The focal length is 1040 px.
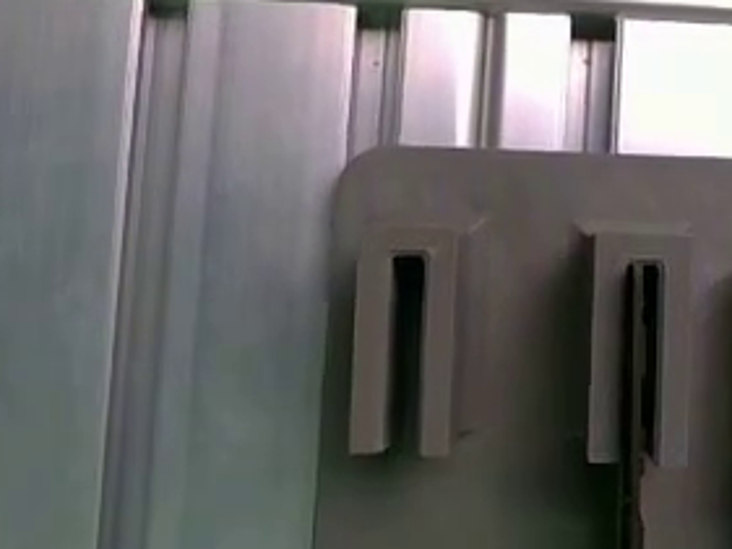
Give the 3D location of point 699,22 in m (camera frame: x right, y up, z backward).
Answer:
(0.061, 0.046, -0.180)

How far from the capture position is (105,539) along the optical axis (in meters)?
0.197

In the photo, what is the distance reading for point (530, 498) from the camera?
0.181 metres

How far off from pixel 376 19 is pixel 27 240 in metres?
0.074

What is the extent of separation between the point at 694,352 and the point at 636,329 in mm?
20

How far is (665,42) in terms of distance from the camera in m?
0.180

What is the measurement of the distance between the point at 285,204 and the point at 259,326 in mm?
22

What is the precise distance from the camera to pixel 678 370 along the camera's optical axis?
0.527 ft

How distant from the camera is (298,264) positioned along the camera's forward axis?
19.0 centimetres

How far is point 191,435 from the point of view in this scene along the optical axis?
0.636 feet

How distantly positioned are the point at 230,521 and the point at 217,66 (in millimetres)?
82

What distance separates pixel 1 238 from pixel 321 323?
60 millimetres

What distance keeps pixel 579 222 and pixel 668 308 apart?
25 millimetres

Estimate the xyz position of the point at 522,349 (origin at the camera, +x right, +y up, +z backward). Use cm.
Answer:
(2.7, -1.3, -18.0)

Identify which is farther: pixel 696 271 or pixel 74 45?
pixel 74 45

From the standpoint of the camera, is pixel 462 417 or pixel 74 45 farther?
pixel 74 45

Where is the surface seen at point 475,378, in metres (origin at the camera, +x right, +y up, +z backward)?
(0.019, -0.018, -0.179)

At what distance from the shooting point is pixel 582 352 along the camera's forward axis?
17.9cm

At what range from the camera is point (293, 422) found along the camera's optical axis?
190 mm

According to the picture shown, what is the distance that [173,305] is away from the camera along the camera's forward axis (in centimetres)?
19.4
